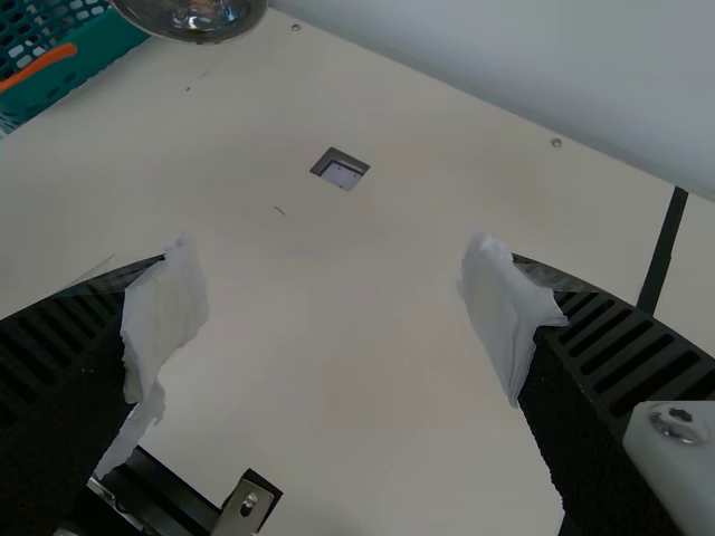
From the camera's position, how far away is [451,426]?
0.422 m

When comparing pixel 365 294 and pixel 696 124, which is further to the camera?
pixel 696 124

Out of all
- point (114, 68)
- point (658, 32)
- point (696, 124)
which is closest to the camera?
point (658, 32)

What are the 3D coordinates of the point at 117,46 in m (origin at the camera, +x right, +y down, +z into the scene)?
(-0.349, -0.321, 0.630)

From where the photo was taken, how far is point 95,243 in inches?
19.64

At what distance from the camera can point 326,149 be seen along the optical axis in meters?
0.577

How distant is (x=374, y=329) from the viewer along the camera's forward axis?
464 mm

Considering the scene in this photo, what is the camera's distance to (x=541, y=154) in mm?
587

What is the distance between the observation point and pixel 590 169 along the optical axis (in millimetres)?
579

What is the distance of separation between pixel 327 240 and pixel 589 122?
0.414 m

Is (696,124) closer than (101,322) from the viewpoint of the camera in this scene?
No

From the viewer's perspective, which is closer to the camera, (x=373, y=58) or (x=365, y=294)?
(x=365, y=294)

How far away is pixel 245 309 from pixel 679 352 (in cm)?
43.3

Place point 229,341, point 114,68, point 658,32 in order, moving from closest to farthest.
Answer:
point 229,341 < point 658,32 < point 114,68

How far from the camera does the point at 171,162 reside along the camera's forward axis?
558 millimetres

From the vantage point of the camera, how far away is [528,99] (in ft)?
2.087

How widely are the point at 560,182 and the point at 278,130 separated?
0.377m

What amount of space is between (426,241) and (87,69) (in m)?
0.532

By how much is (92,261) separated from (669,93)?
716mm

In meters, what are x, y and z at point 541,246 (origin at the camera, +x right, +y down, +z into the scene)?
(0.218, -0.025, 0.520)

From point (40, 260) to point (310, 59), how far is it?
45.1cm

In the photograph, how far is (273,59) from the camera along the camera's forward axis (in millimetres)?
656

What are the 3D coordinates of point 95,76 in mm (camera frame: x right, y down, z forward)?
(-379, -275, 626)
